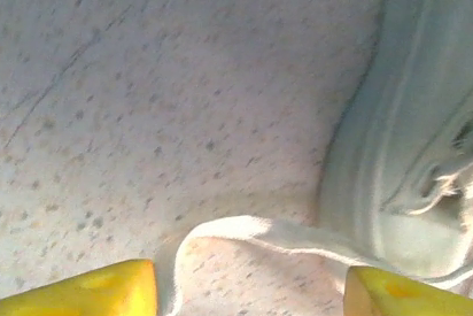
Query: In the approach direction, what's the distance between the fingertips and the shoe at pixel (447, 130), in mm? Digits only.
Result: 136
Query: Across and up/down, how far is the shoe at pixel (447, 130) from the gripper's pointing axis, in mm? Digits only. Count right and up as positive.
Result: (+100, -34)
